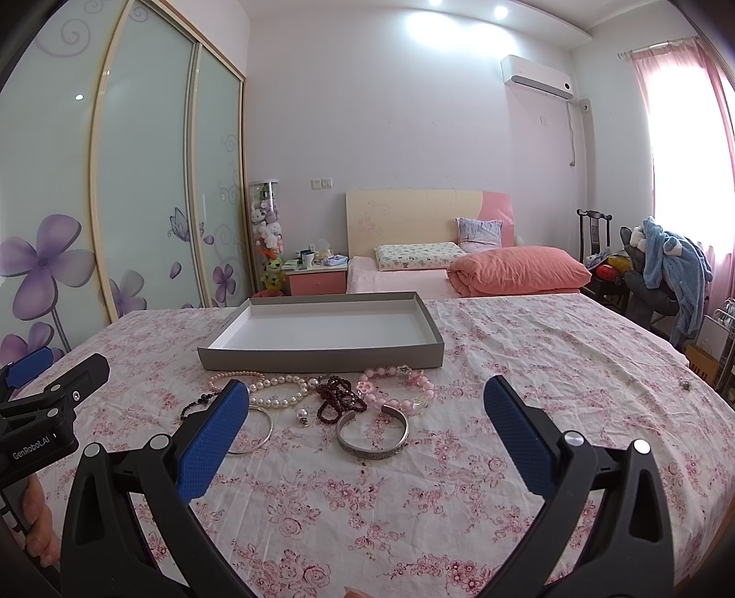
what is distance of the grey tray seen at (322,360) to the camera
The grey tray seen at (322,360) sits about 334 millimetres away.

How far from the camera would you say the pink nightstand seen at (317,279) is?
About 2123 millimetres.

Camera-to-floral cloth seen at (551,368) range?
306 millimetres or so.

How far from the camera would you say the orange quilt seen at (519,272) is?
1191 millimetres.

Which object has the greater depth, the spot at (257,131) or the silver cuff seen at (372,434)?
My answer is the spot at (257,131).

